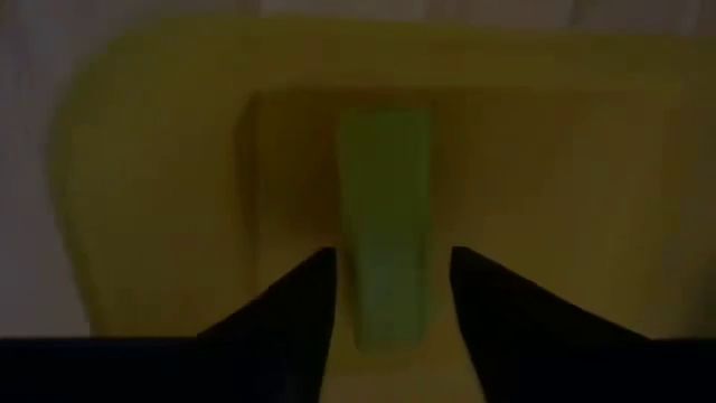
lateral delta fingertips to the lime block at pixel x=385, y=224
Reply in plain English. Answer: About 0.002 metres to the left, I think.
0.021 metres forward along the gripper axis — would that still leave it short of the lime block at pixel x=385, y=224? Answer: No.
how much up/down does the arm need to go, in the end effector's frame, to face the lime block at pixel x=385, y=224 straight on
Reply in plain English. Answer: I'd say 0.010 metres up.
